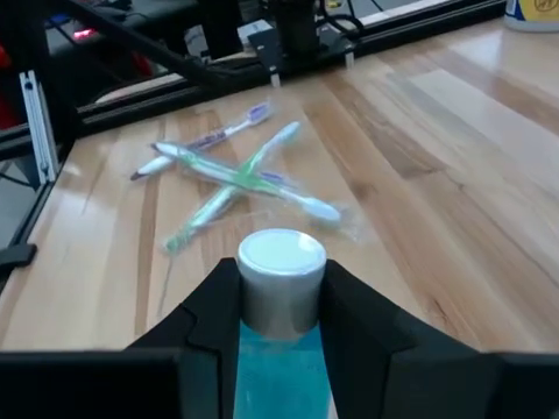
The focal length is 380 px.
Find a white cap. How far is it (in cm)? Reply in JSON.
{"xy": [282, 257], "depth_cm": 9.5}
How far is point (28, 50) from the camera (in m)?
0.48
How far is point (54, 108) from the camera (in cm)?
53.0
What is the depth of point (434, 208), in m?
0.28
